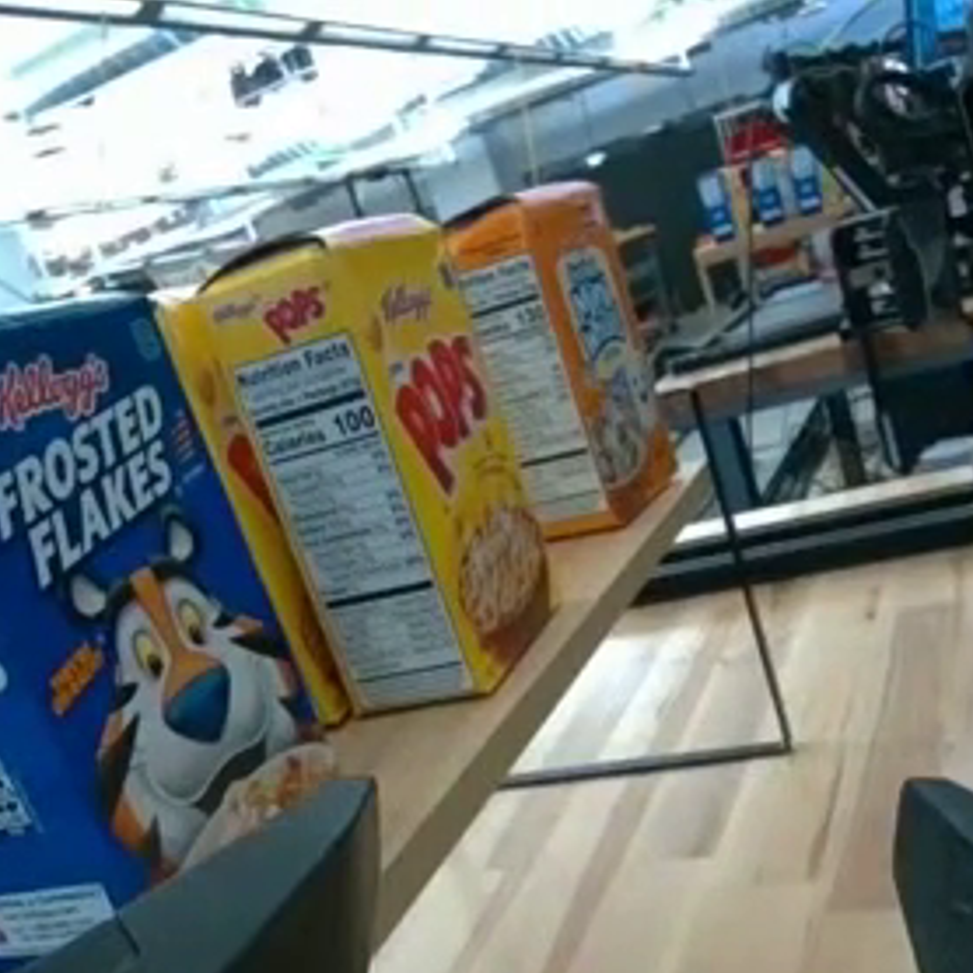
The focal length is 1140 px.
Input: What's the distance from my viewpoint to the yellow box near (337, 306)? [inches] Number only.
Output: 10.7
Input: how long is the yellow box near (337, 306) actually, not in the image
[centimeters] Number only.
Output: 12.1
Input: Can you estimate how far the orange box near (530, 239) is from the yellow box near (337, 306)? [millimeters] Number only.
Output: 147
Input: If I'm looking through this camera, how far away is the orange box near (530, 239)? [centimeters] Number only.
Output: 39.8
